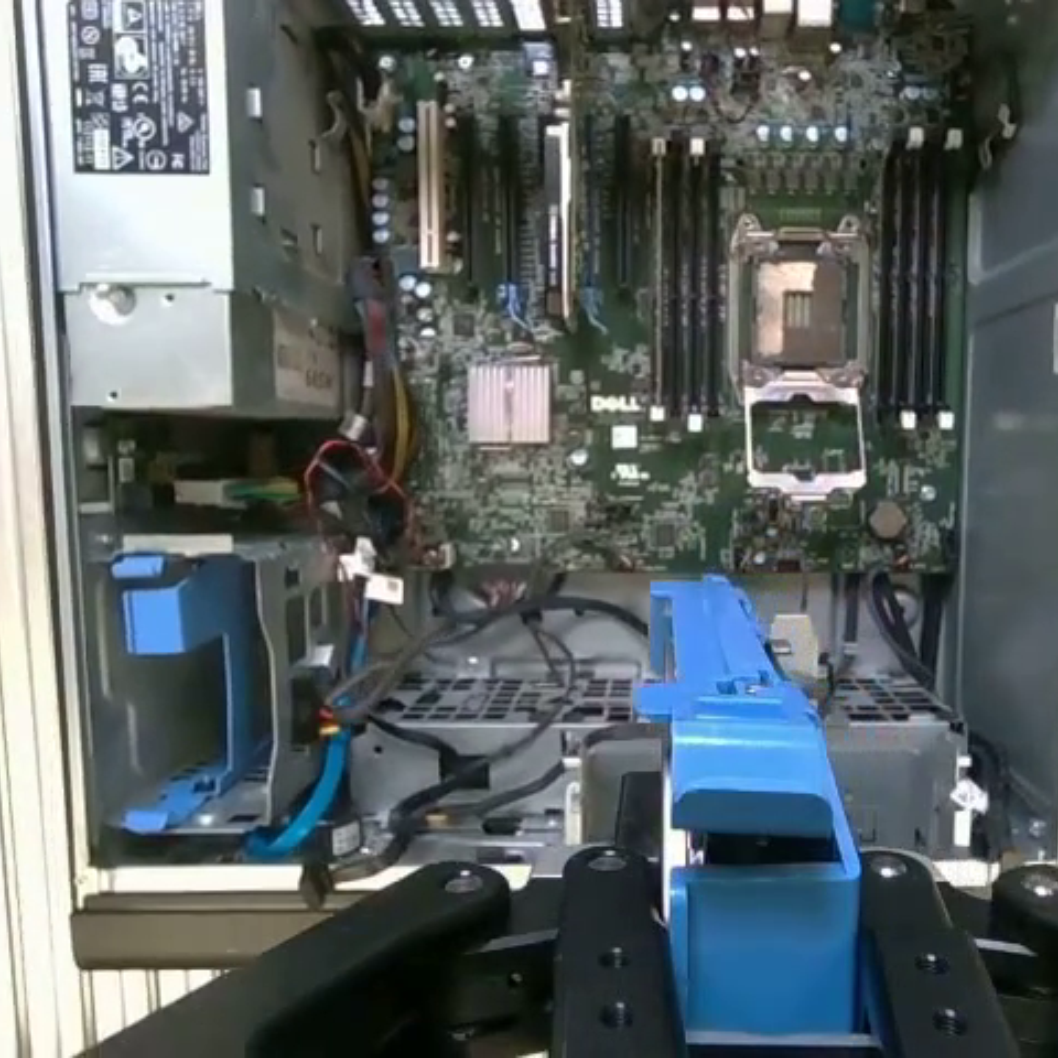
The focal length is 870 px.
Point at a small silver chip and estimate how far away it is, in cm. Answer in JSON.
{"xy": [510, 395], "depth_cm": 46.7}
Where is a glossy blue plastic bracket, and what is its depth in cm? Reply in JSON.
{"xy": [761, 931], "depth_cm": 9.5}
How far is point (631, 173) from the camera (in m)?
0.460
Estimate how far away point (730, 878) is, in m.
0.096
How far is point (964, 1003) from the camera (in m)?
0.079
